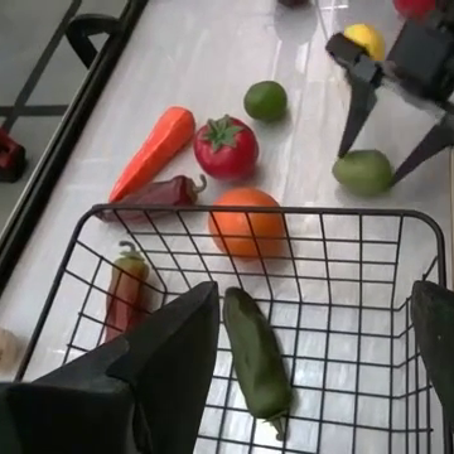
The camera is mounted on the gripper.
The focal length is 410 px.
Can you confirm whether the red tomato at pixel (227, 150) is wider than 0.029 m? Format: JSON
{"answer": true}
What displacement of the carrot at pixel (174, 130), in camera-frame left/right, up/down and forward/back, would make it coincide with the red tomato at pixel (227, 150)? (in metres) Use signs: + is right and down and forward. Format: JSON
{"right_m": 0.072, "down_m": 0.037, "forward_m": -0.065}
